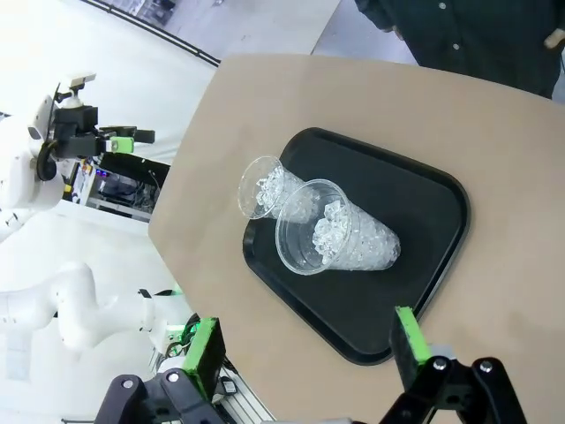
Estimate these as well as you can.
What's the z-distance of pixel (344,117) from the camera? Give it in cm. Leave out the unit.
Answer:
48.7
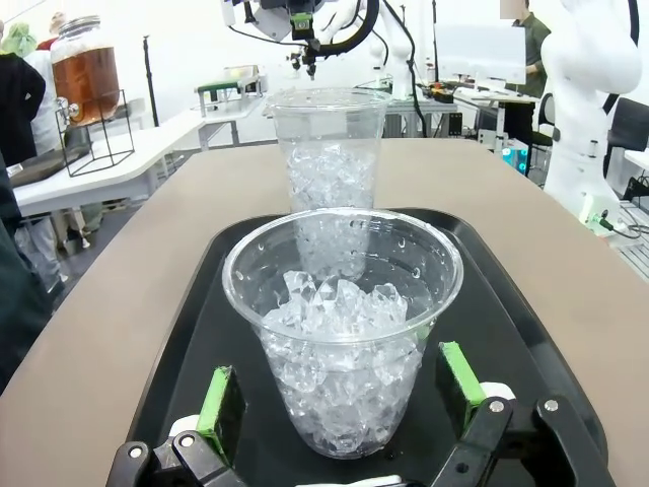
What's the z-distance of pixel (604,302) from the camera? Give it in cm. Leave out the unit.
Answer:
25.8
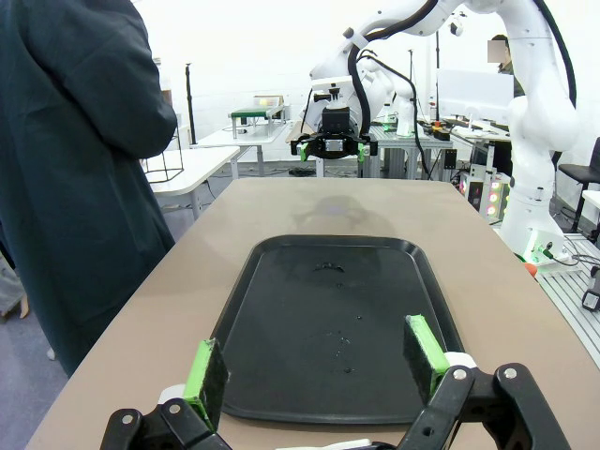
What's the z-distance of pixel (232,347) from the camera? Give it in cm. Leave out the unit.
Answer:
35.2
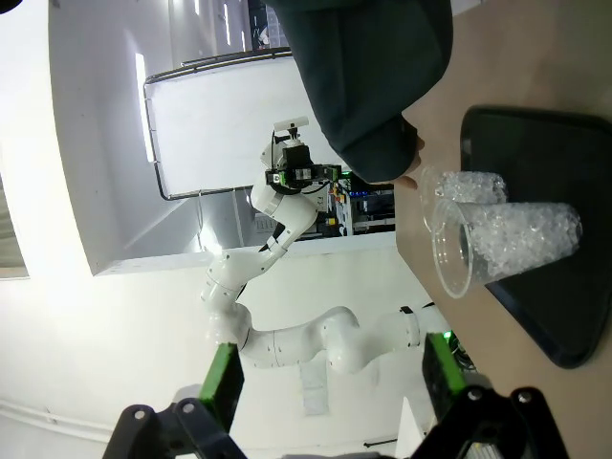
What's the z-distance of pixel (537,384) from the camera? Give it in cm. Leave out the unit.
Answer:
34.7
